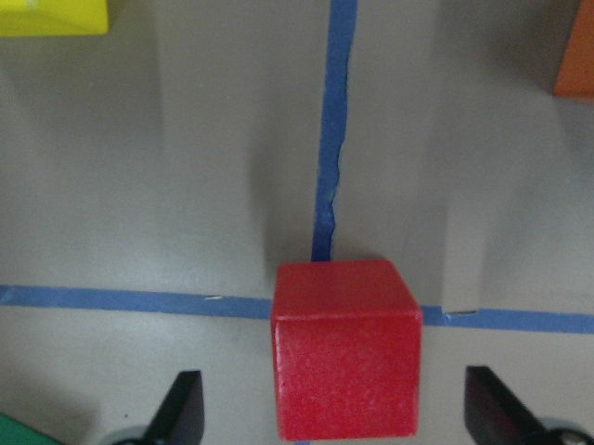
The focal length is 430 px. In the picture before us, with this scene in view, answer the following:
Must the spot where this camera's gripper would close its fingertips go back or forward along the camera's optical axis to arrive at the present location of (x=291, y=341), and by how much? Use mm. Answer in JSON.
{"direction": "back", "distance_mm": 20}

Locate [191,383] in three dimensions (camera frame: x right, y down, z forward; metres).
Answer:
(-0.034, 0.051, 0.136)

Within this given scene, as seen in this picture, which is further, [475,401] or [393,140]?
[393,140]

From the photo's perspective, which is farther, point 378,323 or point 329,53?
point 329,53

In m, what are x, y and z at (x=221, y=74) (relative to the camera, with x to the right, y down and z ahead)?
(-0.030, -0.057, 0.165)

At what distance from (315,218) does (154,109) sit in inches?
3.03

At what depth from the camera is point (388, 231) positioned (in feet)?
0.60

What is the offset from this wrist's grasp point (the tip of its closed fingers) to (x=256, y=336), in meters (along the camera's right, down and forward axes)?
(-0.031, -0.006, 0.035)

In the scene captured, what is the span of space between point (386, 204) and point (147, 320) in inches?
4.61

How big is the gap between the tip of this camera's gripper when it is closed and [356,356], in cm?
2.4

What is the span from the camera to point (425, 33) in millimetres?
161

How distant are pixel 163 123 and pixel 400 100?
9.3cm

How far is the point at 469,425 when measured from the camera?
14.3 centimetres

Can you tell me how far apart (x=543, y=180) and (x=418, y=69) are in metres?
0.07

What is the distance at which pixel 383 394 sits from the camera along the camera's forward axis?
0.473 ft

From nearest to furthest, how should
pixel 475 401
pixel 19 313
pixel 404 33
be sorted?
pixel 475 401 < pixel 404 33 < pixel 19 313

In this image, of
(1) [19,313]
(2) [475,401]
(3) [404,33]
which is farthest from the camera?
(1) [19,313]

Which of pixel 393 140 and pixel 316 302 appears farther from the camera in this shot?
pixel 393 140

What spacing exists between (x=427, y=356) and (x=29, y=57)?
0.21 metres

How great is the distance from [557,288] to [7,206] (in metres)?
0.24

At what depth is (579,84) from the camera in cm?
14.9

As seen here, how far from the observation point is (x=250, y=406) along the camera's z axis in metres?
0.20

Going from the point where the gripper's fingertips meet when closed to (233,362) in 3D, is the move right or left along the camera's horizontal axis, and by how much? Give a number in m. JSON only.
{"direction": "left", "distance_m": 0.042}

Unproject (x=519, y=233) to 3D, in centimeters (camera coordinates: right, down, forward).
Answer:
(9.2, 0.4, 18.1)

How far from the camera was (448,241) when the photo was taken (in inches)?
7.18

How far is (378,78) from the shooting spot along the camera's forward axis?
165mm

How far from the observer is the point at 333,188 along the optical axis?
0.18m
